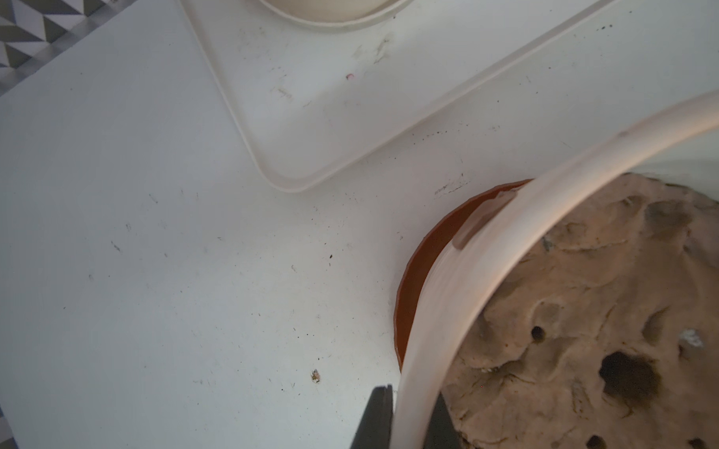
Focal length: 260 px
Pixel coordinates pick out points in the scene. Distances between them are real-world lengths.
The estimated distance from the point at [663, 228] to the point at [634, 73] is 6.1 inches.
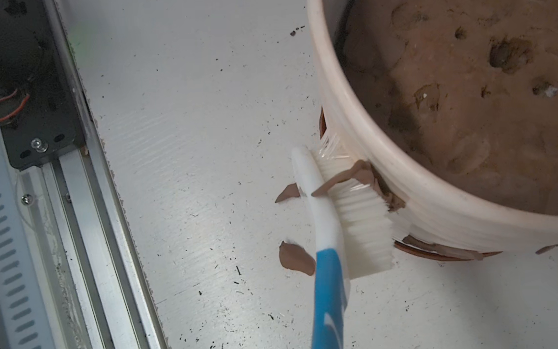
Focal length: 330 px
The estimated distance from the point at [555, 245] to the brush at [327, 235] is 3.2 inches.
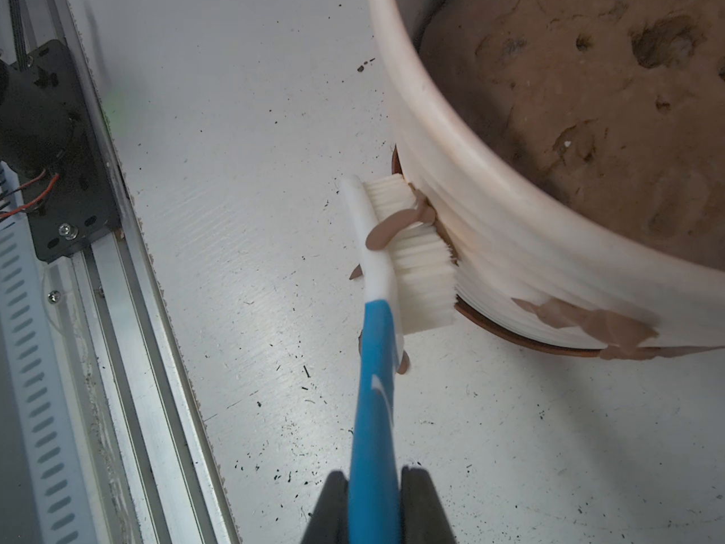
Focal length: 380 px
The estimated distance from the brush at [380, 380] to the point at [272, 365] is 7.1 inches.
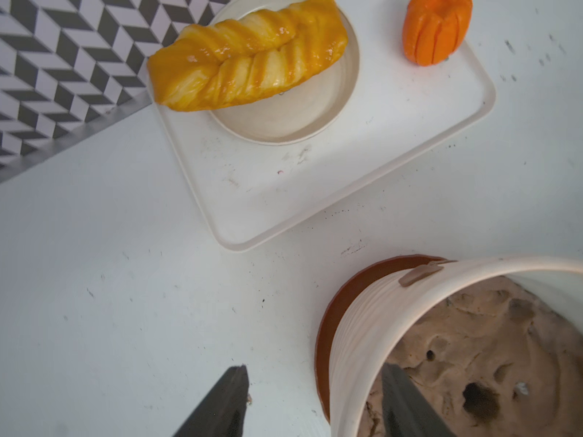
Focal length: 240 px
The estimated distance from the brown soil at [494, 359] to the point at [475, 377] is 0.7 inches.
